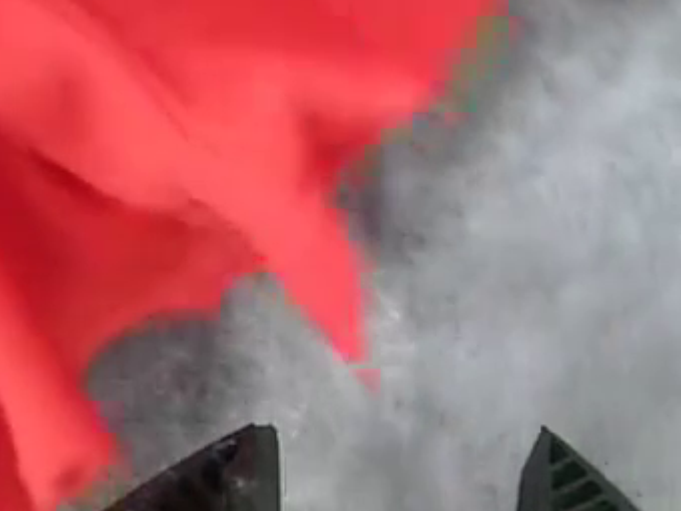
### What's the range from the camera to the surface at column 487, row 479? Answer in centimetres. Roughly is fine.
roughly 22 centimetres

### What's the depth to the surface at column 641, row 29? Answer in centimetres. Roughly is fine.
roughly 21 centimetres

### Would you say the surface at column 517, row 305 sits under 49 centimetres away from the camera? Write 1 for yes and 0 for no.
1

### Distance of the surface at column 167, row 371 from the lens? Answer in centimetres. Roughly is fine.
roughly 20 centimetres

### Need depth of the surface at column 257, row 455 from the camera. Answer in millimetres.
roughly 124 millimetres

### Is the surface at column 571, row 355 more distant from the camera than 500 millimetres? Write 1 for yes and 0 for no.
0

